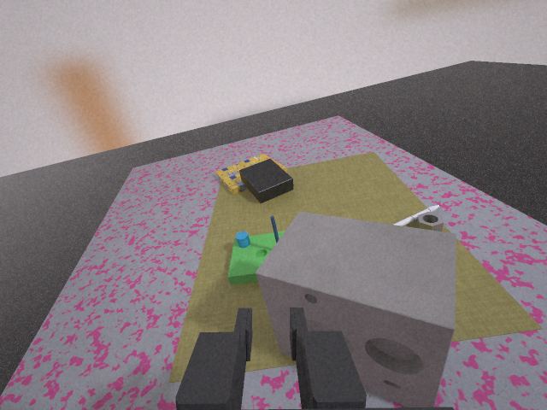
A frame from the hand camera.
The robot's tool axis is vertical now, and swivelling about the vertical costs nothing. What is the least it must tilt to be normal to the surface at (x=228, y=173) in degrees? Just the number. 0
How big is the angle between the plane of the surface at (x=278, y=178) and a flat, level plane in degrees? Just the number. 11
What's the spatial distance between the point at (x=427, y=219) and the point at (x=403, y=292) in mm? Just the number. 225
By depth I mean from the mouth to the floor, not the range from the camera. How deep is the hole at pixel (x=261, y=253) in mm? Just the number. 5
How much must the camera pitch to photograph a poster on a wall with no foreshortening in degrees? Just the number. 32
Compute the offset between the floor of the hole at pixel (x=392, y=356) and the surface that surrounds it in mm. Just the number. 9
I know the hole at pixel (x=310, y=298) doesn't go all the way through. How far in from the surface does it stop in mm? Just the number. 3
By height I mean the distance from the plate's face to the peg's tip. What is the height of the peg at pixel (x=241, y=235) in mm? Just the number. 14
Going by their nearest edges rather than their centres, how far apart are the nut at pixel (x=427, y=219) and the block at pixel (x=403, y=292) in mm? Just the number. 121
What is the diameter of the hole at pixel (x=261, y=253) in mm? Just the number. 14
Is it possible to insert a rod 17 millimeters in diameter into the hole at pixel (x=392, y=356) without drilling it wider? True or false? true
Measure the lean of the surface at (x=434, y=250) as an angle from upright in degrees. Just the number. 90
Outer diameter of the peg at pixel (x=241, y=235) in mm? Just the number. 16
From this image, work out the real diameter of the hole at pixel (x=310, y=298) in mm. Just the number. 9
